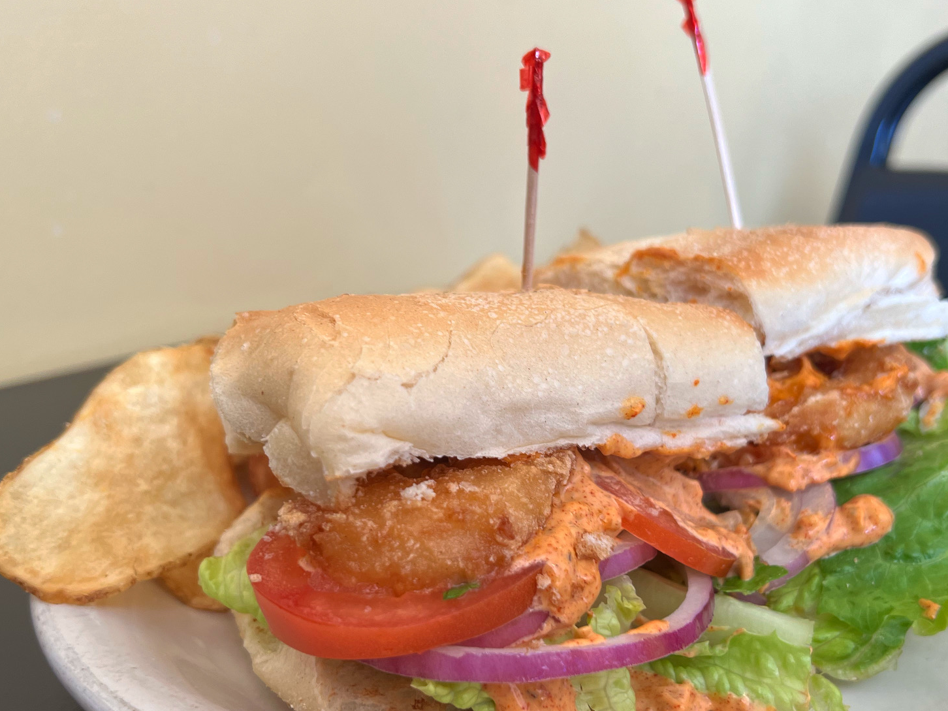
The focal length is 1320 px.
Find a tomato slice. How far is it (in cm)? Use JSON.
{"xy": [373, 611], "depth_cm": 22.6}
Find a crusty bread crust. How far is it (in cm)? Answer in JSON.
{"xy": [480, 380], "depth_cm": 23.9}
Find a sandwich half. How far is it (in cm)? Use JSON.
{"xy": [505, 529], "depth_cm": 23.5}
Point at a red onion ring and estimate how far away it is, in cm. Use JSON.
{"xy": [563, 653], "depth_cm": 23.7}
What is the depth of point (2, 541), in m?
0.24
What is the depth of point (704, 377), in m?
0.27
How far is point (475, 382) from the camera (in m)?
0.24
